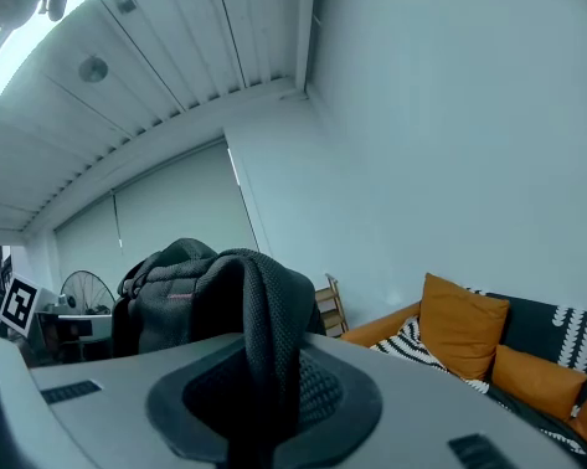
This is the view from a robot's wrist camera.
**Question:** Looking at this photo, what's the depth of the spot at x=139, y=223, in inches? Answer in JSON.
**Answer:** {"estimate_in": 71.3}

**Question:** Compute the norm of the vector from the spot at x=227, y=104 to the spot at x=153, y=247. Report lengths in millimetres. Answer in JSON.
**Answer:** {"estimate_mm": 1795}

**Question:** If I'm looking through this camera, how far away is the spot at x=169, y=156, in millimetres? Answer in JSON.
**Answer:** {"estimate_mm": 1880}

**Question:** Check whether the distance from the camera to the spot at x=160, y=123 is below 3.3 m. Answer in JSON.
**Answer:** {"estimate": true}

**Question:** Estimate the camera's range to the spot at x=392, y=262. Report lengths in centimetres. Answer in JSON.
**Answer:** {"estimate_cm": 147.5}

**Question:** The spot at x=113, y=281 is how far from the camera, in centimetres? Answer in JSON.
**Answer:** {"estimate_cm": 172.8}

